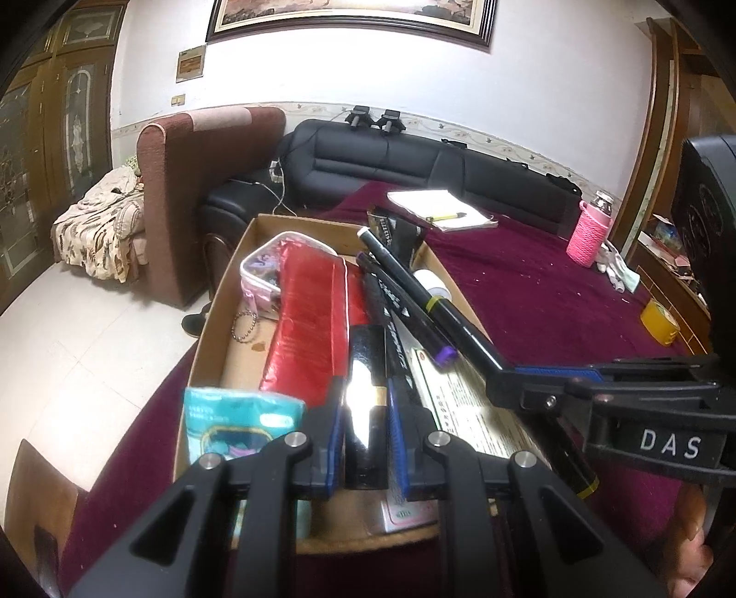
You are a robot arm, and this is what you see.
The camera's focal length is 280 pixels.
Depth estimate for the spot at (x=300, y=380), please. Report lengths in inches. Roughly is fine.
~6 in.

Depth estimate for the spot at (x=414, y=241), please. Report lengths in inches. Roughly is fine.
~11 in.

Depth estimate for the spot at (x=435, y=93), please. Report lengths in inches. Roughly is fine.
~49 in.

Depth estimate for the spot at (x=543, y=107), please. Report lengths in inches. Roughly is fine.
~45 in.

